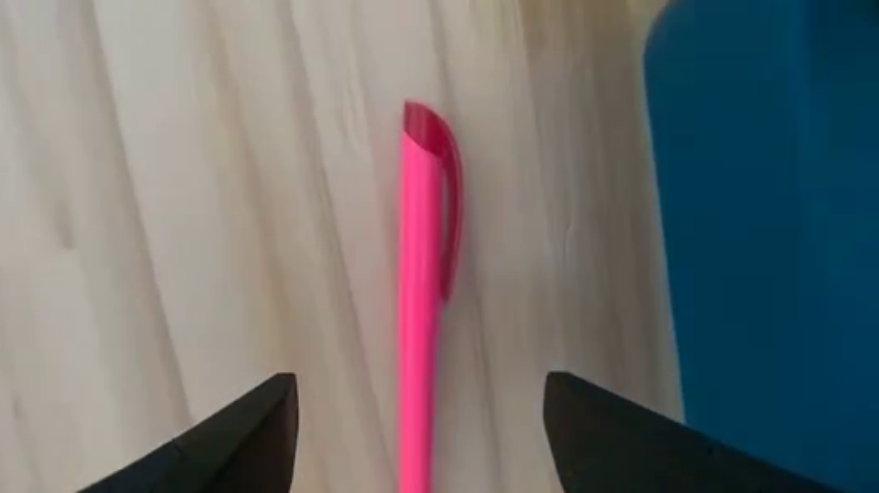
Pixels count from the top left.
gripper-closest of the blue tray near (792, 220) and the pink marker near (423, 337) = the pink marker
